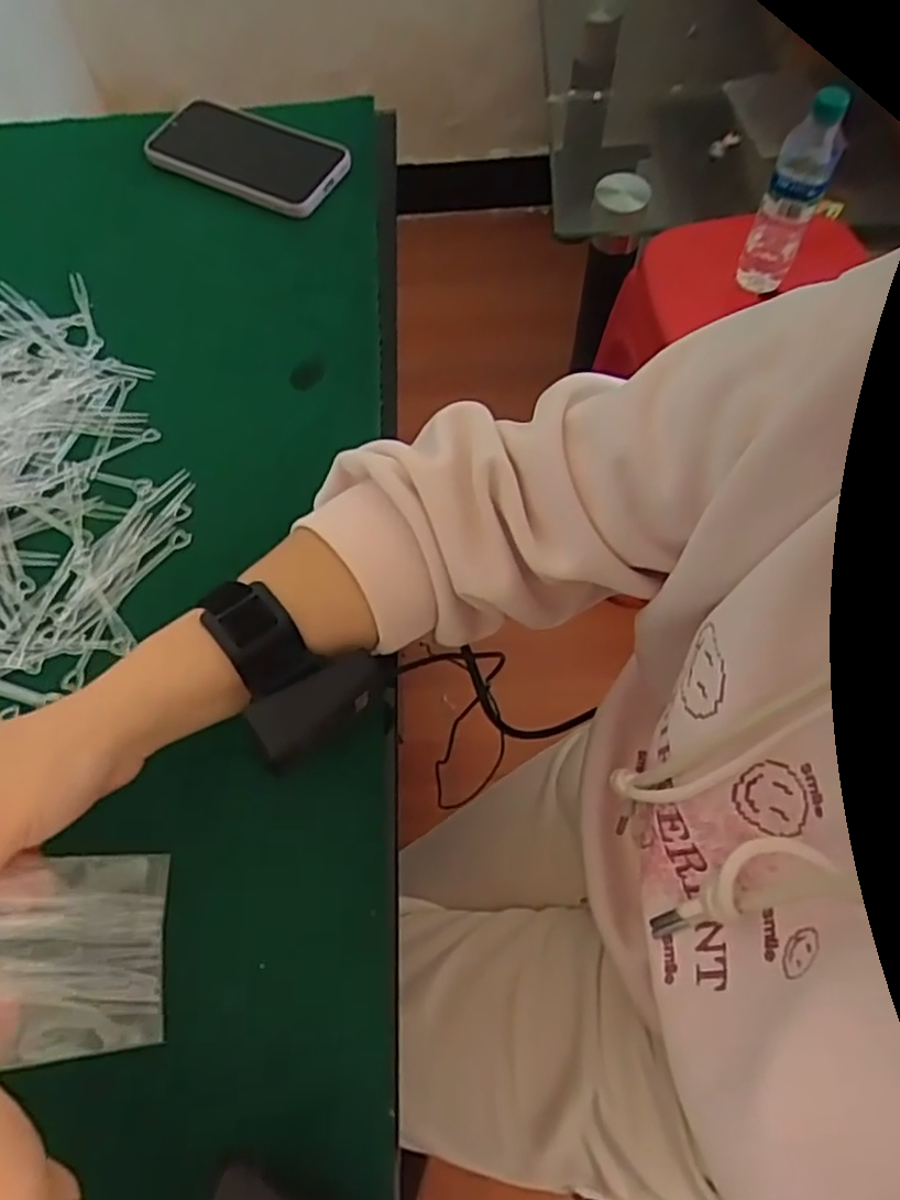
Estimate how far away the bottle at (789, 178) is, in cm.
85.3
